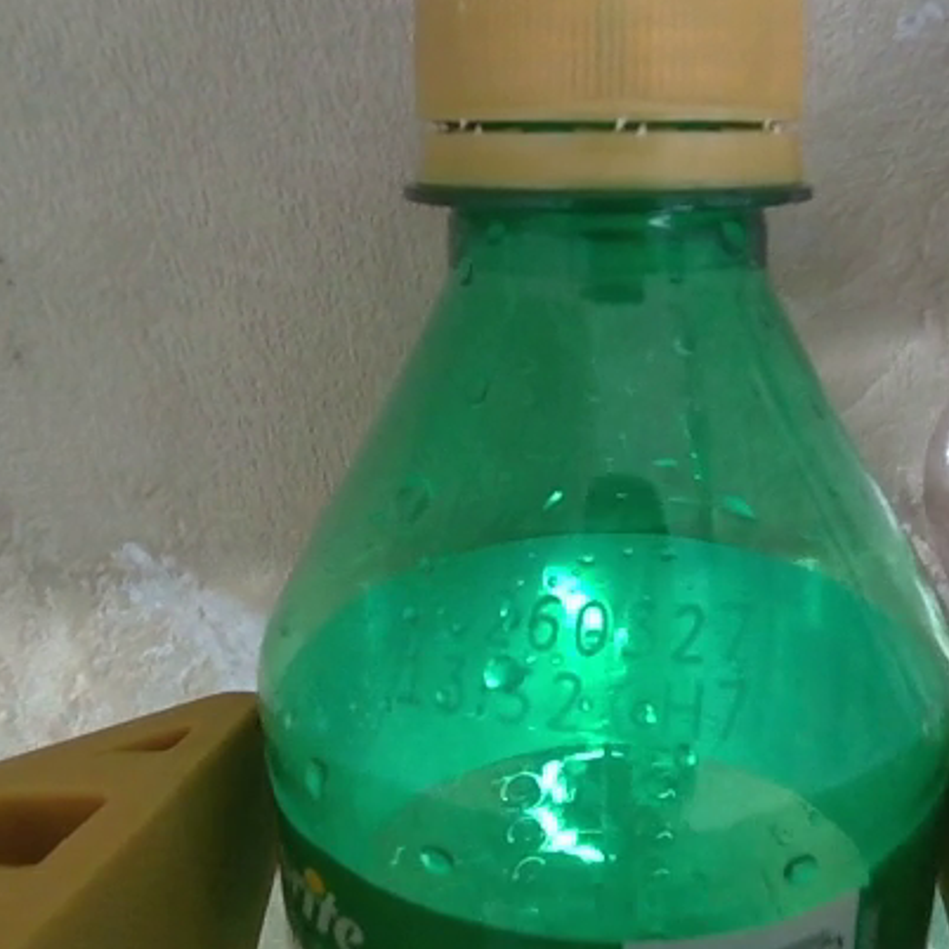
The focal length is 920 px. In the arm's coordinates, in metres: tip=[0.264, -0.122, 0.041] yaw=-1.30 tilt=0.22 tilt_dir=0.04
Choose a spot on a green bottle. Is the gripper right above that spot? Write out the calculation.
Green bottle: at (607, 605)
Spot straight below the gripper: (583, 611)
Offset right in the image: about 0.000 m
Offset up in the image: about 0.029 m
Image right, in the arm's axes = (cos(yaw), sin(yaw)) = (cos(-1.30), sin(-1.30)) = (0.267, -0.964)
Image up, in the arm's axes = (-sin(yaw), cos(yaw)) = (0.964, 0.267)
Move = offset right * image right + offset up * image up = 0.000 * (0.267, -0.964) + 0.029 * (0.964, 0.267) = (0.028, 0.008) m
Goal = tip + move = (0.264, -0.122) + (0.028, 0.008) = (0.292, -0.114) m
Distance to move = sqrt(0.028^2 + 0.008^2) = 0.029 m
Lined up (within 0.02 m)? 0.029 >= 0.02, so no
